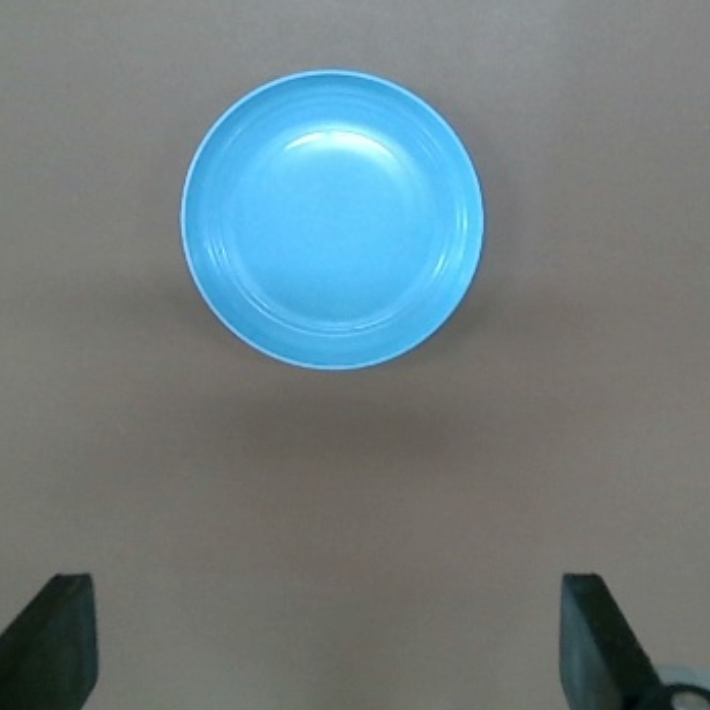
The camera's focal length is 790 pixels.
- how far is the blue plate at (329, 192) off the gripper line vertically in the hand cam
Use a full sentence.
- Relative to where the jaws point in the wrist view, the blue plate is 9.6 cm up.
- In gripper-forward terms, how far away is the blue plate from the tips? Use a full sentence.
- The approach depth from the fingertips to the blue plate is about 37.6 cm.
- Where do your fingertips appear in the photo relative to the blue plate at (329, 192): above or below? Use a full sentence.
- In the photo, the fingertips are below the blue plate at (329, 192).
